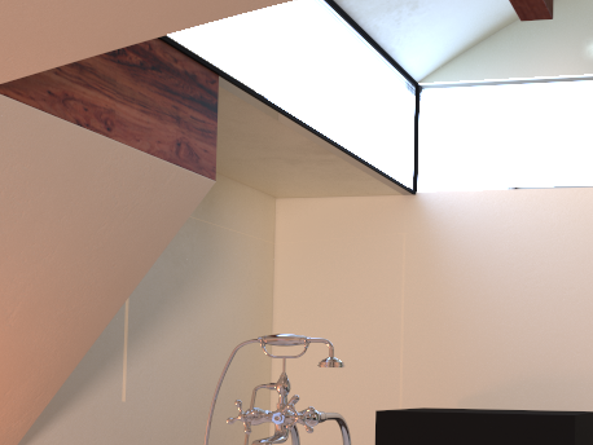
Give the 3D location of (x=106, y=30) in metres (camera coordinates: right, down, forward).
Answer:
(-0.43, -0.44, 2.81)

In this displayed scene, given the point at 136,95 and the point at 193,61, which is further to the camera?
the point at 193,61

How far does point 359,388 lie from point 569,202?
4.90 ft

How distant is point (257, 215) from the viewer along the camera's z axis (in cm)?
623

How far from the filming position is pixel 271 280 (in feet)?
20.9

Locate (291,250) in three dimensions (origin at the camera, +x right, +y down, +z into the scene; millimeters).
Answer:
(-22, 156, 6396)

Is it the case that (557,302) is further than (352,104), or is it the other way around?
(557,302)

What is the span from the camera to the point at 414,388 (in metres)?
6.02

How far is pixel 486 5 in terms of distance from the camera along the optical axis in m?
5.83

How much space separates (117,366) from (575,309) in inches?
93.3

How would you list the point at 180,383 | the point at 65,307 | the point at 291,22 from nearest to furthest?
the point at 65,307, the point at 291,22, the point at 180,383

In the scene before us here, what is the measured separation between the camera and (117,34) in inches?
112

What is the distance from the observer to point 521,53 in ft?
20.1

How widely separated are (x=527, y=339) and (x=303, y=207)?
1455 mm

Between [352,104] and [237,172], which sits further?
[237,172]

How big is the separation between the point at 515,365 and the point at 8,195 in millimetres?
3413

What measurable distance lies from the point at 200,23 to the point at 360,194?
3.36 metres

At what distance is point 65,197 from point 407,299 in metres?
3.10

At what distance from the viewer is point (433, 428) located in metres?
4.83

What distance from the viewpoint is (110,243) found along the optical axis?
364cm

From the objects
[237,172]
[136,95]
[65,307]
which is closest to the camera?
[136,95]

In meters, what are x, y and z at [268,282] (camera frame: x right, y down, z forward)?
(-0.15, 0.33, 6.34)

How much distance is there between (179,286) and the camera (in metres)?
5.36
